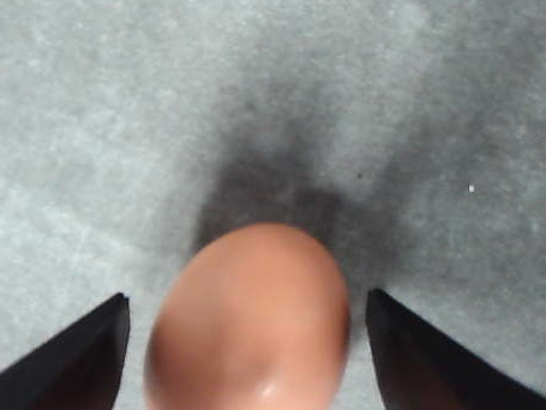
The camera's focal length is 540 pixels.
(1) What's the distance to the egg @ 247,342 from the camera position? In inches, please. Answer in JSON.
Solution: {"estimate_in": 4.2}
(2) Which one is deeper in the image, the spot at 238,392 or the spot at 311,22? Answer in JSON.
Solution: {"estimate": "spot at 311,22"}
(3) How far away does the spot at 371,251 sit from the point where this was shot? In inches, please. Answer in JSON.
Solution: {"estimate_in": 5.4}
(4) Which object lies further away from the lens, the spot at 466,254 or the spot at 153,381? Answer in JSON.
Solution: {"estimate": "spot at 466,254"}
